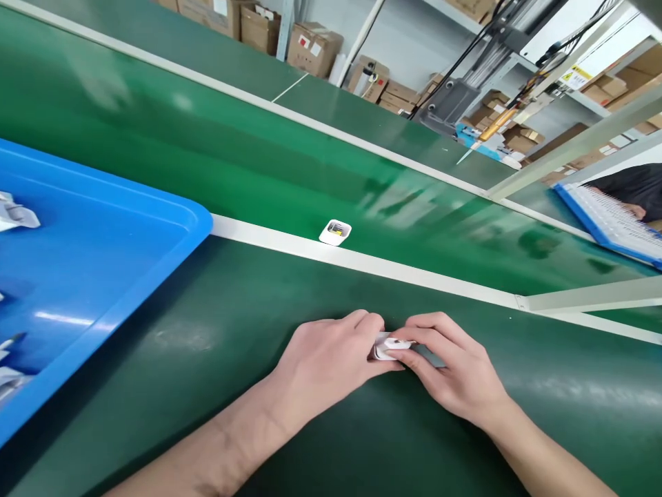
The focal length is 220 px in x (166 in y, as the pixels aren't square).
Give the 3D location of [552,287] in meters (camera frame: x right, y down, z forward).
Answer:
(1.542, 0.357, 1.440)

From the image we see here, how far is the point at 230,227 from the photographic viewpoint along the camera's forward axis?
12.38 inches

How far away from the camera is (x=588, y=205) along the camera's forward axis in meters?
0.816

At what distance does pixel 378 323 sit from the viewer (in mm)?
228

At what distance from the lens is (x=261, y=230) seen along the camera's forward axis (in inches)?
12.87

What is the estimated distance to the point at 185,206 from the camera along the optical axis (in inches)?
10.53

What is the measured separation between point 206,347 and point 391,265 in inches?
10.68

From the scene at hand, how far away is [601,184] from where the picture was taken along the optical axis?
1103mm

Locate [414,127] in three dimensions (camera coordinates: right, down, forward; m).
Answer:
(0.342, -0.653, 0.882)

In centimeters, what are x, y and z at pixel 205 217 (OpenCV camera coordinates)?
(-14.2, -4.8, 26.8)

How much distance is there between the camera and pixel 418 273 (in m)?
0.366

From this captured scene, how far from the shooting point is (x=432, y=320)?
230 mm

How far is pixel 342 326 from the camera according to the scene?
0.219 m

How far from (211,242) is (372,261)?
0.228 m
